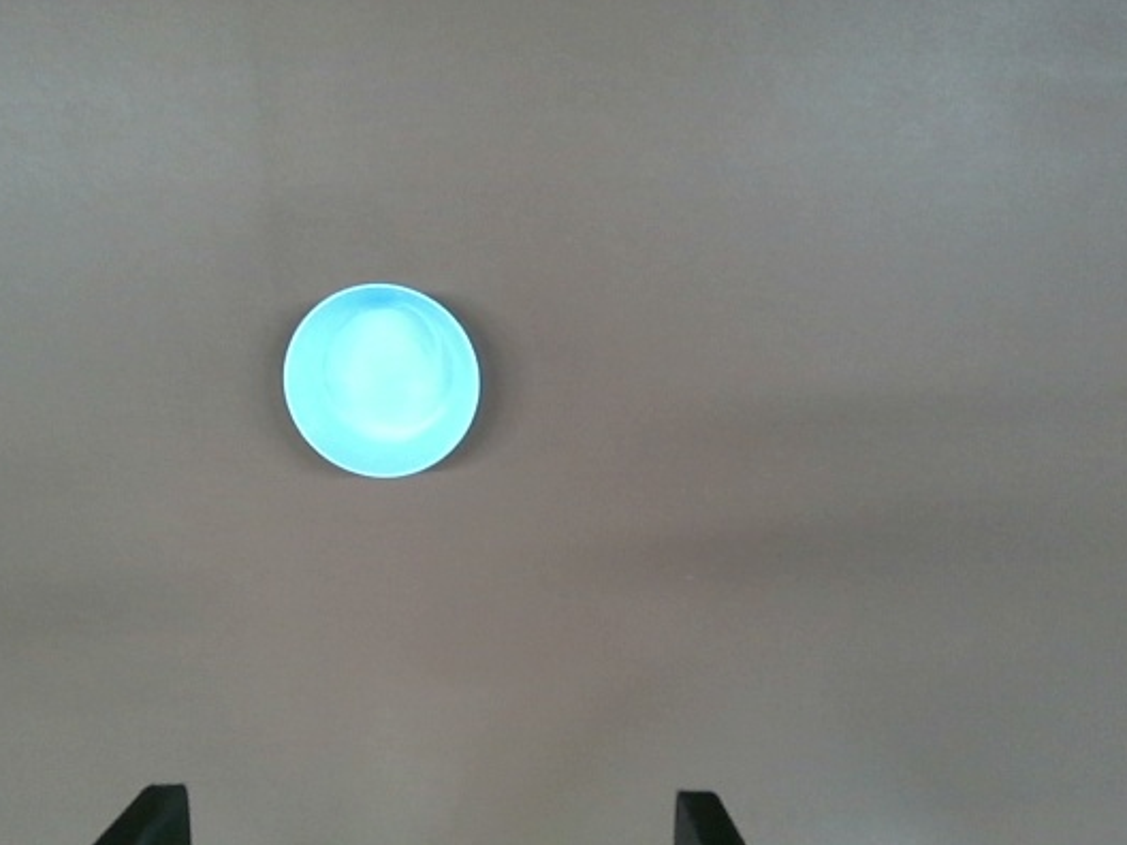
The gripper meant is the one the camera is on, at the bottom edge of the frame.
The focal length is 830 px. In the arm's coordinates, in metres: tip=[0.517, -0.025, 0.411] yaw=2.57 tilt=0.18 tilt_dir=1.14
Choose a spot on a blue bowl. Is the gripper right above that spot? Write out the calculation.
Blue bowl: pixel (383, 368)
Where the gripper would land: (454, 426)
Offset right in the picture: about -0.047 m
Offset up in the picture: about 0.035 m
Picture right, in the arm's axes = (cos(yaw), sin(yaw)) = (cos(2.57), sin(2.57)) = (-0.841, 0.541)
Picture up, in the arm's axes = (-sin(yaw), cos(yaw)) = (-0.541, -0.841)
Move = offset right * picture right + offset up * picture up = -0.047 * (-0.841, 0.541) + 0.035 * (-0.541, -0.841) = (0.021, -0.055) m
Goal = tip + move = (0.517, -0.025) + (0.021, -0.055) = (0.538, -0.080) m
Distance to move = sqrt(0.021^2 + (-0.055)^2) = 0.059 m
Lined up (within 0.02 m)? 0.059 >= 0.02, so no
